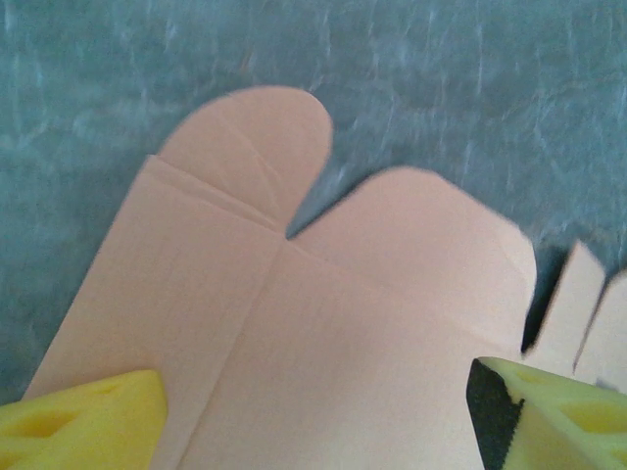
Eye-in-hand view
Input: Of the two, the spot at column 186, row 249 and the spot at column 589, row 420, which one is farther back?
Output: spot at column 186, row 249
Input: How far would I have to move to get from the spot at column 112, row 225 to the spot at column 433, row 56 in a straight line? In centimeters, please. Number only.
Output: 10.5
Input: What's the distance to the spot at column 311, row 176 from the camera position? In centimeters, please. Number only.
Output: 10.8
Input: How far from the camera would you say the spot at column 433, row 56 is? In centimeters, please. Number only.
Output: 12.0
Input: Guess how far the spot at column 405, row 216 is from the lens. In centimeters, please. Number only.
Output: 12.0
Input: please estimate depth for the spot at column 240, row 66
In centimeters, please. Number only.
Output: 9.8
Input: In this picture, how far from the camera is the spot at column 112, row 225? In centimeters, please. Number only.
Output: 9.0
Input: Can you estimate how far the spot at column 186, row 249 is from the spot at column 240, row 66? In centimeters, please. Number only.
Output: 4.9
